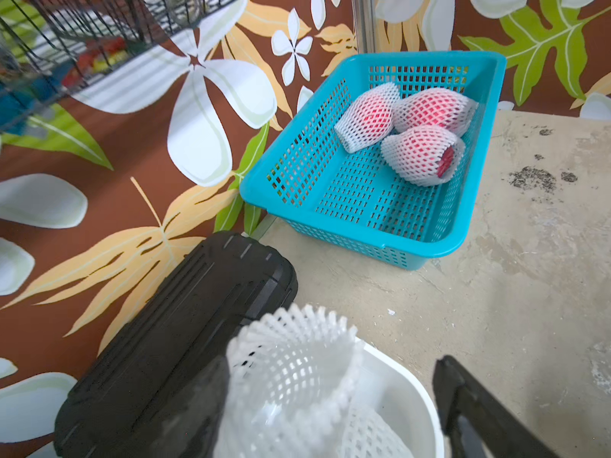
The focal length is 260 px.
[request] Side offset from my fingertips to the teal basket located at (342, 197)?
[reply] That's 13 mm to the right.
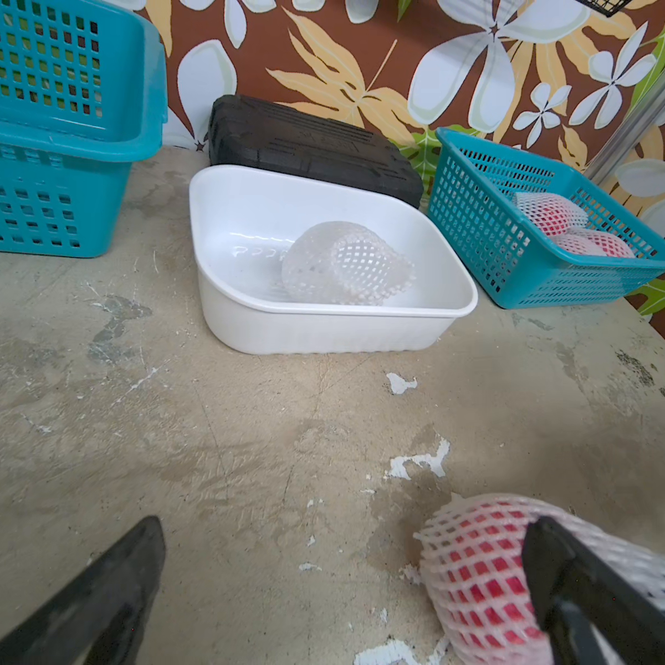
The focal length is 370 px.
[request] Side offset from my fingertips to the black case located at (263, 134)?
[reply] That's 85 mm to the left.
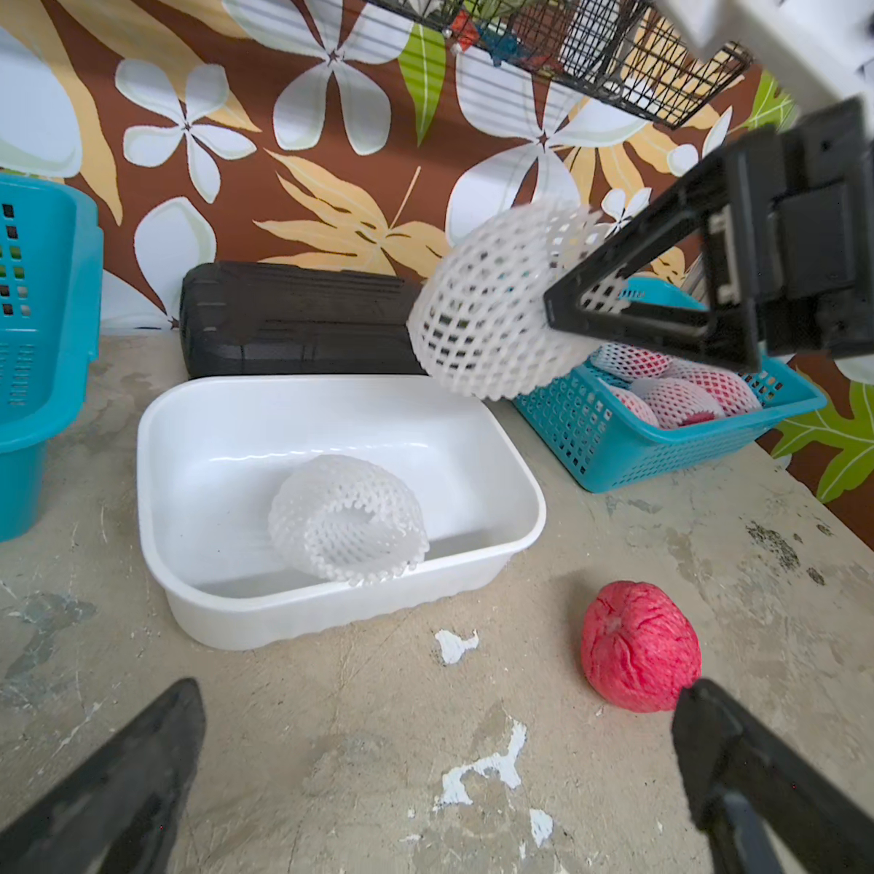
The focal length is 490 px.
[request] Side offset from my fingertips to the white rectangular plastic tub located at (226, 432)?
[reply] That's 152 mm to the left.
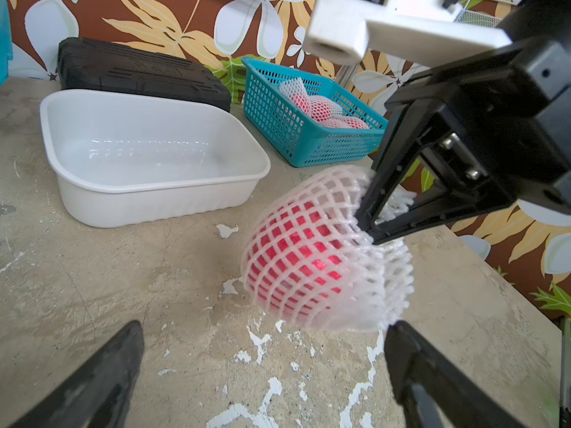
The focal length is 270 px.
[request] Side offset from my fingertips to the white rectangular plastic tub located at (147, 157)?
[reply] That's 164 mm to the left.
